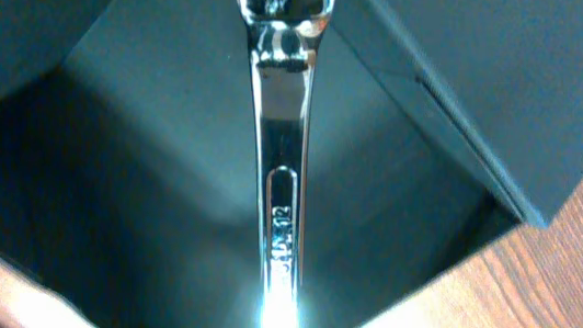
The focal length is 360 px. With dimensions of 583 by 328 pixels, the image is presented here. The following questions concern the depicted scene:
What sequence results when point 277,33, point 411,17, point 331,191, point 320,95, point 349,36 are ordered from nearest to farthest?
point 277,33 < point 411,17 < point 349,36 < point 320,95 < point 331,191

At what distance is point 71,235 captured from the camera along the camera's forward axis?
0.193m

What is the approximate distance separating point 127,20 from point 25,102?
8.0 centimetres

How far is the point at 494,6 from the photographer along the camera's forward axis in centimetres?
12.8

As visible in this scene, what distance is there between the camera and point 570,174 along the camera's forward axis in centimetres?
14.2

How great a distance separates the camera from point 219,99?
0.207 meters

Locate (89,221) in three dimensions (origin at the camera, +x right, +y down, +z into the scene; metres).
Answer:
(-0.125, 0.035, 0.213)

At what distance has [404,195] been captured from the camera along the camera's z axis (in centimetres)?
22.6

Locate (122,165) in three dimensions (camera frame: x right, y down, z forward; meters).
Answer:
(-0.107, 0.001, 0.219)

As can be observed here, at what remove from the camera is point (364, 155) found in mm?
219

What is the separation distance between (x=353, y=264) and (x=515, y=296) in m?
0.139

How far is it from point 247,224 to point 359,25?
14.3 cm

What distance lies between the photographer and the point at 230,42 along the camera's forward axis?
19.6 centimetres

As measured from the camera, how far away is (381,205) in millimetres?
230

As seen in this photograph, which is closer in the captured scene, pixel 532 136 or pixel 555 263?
pixel 532 136

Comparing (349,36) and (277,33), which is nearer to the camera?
(277,33)

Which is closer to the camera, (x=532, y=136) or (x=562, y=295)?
(x=532, y=136)

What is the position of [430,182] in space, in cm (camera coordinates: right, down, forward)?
(8.4, 1.1, 21.8)

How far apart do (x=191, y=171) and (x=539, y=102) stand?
181mm

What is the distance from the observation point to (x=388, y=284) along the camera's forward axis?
0.176m

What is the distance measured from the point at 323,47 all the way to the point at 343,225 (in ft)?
0.369

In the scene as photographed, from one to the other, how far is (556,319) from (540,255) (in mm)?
63

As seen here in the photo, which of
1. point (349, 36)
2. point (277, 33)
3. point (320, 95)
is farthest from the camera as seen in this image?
point (320, 95)
